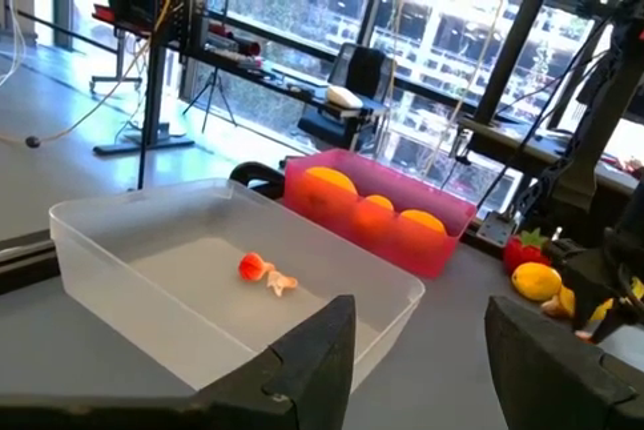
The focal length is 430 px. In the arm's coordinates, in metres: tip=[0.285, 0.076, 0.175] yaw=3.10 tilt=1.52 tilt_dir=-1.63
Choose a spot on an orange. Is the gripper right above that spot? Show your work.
Orange: at (374, 211)
Where the gripper would land: below the image
Gap right in the image ≈ 0.025 m
Gap up in the image ≈ 0.426 m
Image right, in the arm's axes = (cos(yaw), sin(yaw)) = (cos(3.10), sin(3.10)) = (-0.999, 0.042)
Image up, in the arm's axes = (-sin(yaw), cos(yaw)) = (-0.042, -0.999)
Move = gap right × image right + gap up × image up = 0.025 × (-0.999, 0.042) + 0.426 × (-0.042, -0.999) = (-0.043, -0.425) m
Target = tip + move = (0.285, 0.076) + (-0.043, -0.425) = (0.242, -0.349) m
Distance to move = √((-0.043)² + (-0.425)²) = 0.427 m
Lined up (within 0.02 m)? 0.427 ≥ 0.02, so no
